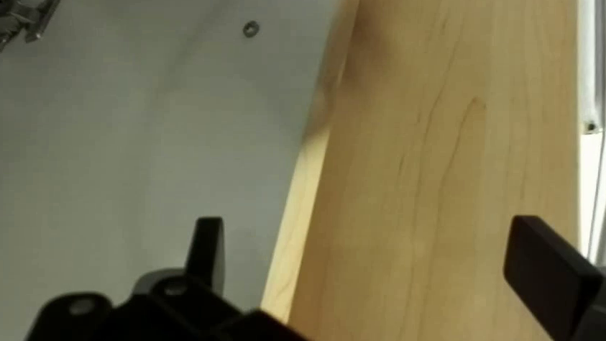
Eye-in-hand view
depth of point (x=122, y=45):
316 mm
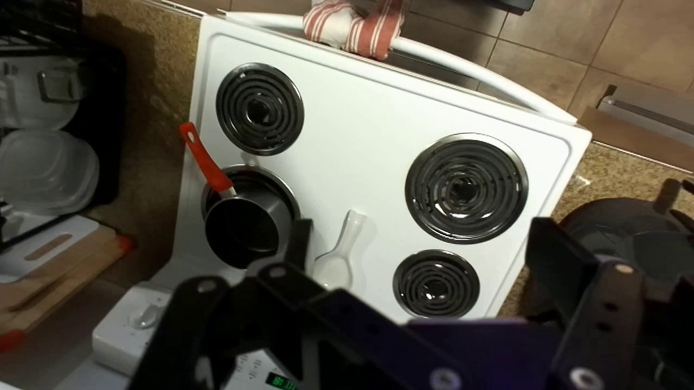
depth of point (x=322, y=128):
790 mm
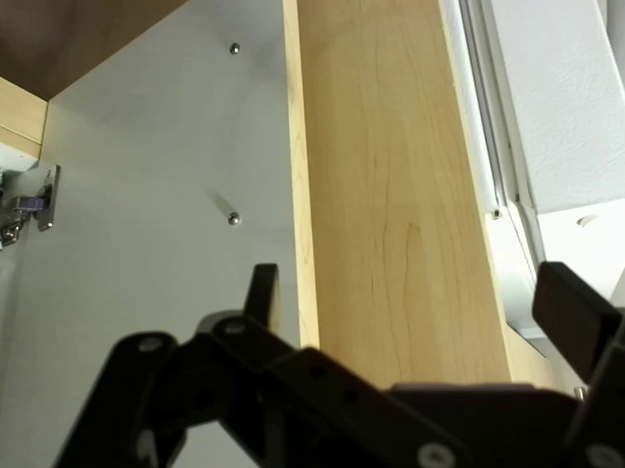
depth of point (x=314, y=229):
327 mm
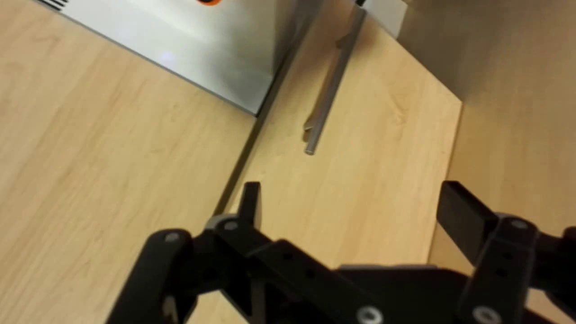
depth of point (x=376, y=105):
498 mm
